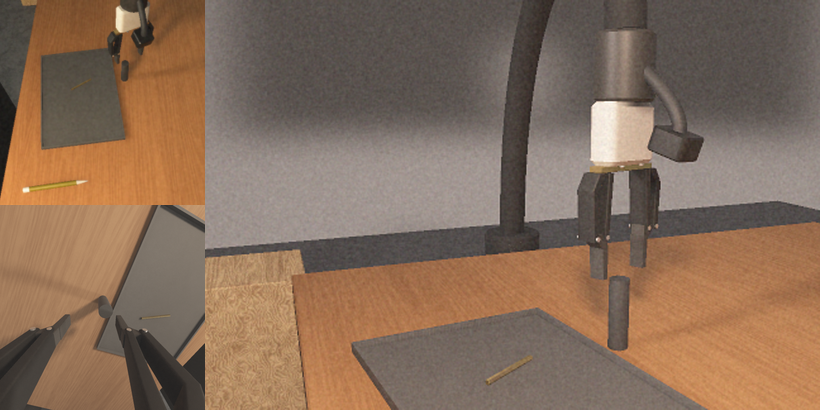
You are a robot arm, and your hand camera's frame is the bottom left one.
(1) How much lateral travel brings the tool tip in line with the driver bit?
1: left 130 millimetres
2: right 130 millimetres
Solution: 2
(2) How far does the tray sit to either side of the jaws?
1: right 138 millimetres
2: left 138 millimetres
Solution: 1
(3) In the wrist camera's image, what's the vertical gap between the tray and the gripper's pointing direction?
1: down 44 millimetres
2: up 44 millimetres
Solution: 2
(4) How far forward, along the gripper's axis, is the tray from the tips of the jaws?
1: 142 millimetres
2: 39 millimetres
3: 75 millimetres
4: 269 millimetres
Solution: 3
